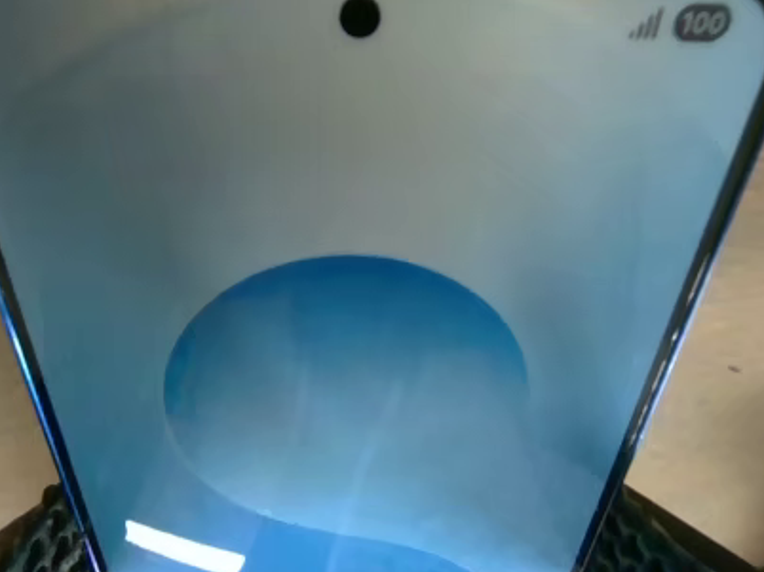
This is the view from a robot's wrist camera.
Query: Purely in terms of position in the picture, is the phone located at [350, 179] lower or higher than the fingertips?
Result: higher
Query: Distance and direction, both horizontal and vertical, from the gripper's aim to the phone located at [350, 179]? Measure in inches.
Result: right by 0.0, up by 2.2
